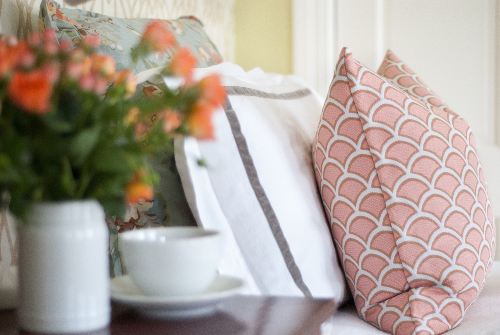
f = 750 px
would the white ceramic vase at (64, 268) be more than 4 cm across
Yep

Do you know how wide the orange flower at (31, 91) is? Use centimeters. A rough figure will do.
4 cm

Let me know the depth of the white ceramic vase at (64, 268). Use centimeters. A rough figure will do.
82 cm

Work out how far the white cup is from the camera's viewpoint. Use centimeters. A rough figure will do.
86 cm

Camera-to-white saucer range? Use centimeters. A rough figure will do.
87 cm

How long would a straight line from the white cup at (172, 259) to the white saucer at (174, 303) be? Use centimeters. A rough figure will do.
5 cm

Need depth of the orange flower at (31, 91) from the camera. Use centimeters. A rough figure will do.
71 cm

